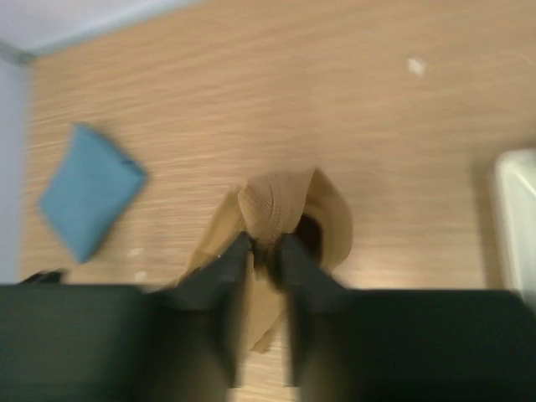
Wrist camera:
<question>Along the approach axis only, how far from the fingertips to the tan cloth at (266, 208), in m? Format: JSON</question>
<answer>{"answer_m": 0.009}</answer>
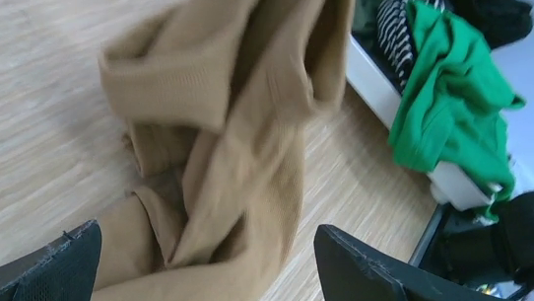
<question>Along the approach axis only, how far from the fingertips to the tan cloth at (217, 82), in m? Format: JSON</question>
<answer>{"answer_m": 0.091}</answer>
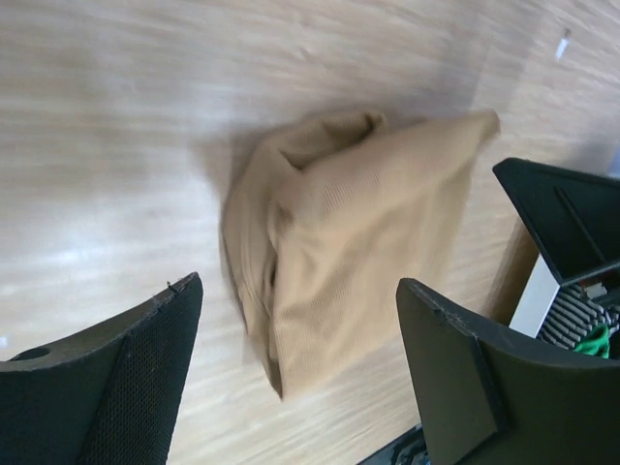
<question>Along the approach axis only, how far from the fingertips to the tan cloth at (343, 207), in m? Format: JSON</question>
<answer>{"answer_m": 0.052}</answer>
